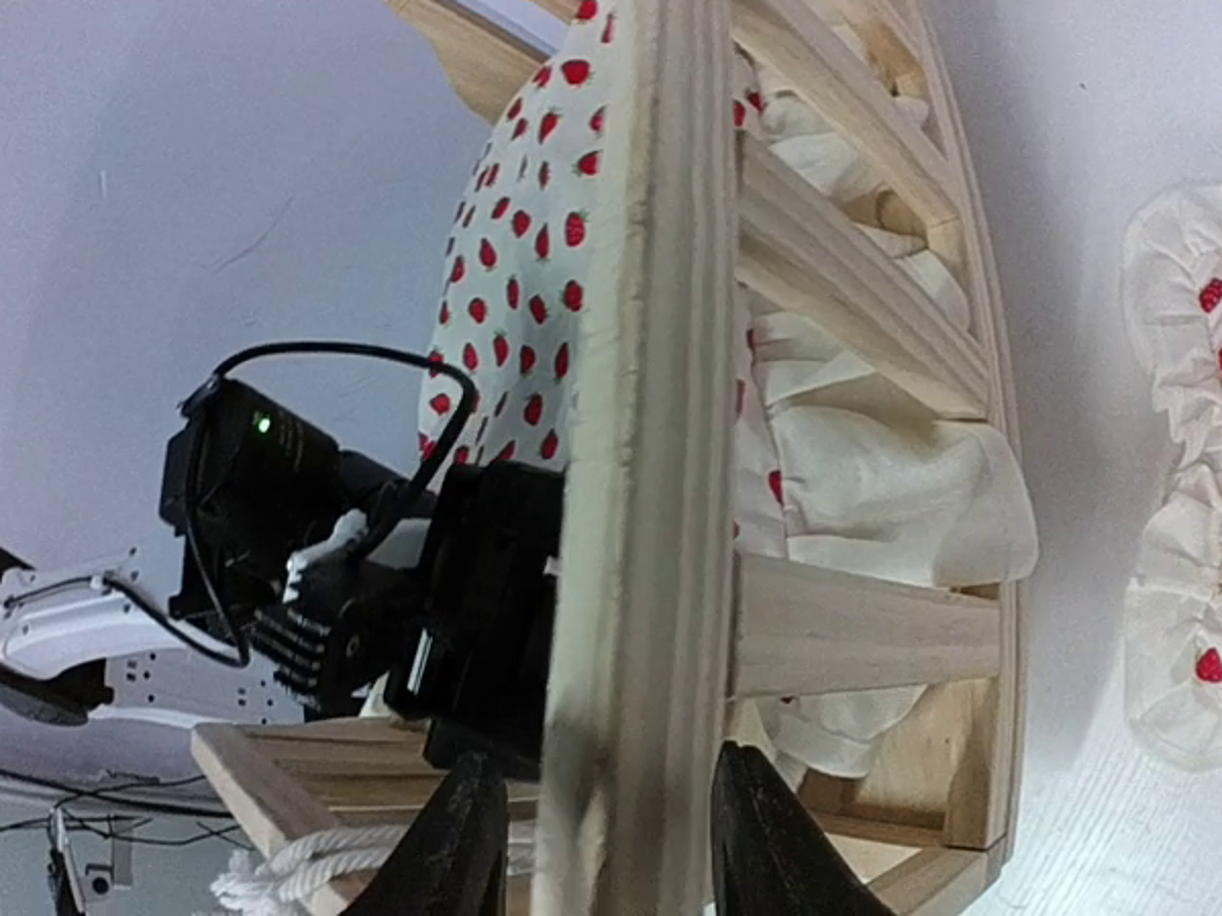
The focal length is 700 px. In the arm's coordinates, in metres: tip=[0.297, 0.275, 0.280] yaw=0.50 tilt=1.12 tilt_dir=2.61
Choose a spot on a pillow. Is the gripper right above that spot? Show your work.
Pillow: at (1202, 590)
Going straight down, the gripper lands at: (985, 717)
Gap right in the picture ≈ 0.085 m
Gap up in the picture ≈ 0.031 m
Picture right, in the arm's axes = (cos(yaw), sin(yaw)) = (cos(0.50), sin(0.50)) = (0.878, 0.479)
Picture up, in the arm's axes = (-sin(yaw), cos(yaw)) = (-0.479, 0.878)
Move = gap right × picture right + gap up × picture up = 0.085 × (0.878, 0.479) + 0.031 × (-0.479, 0.878) = (0.060, 0.068) m
New position = tip + move = (0.297, 0.275) + (0.060, 0.068) = (0.357, 0.343) m
Distance to move = √(0.060² + 0.068²) = 0.091 m
Lined up (within 0.02 m)? 0.091 ≥ 0.02, so no
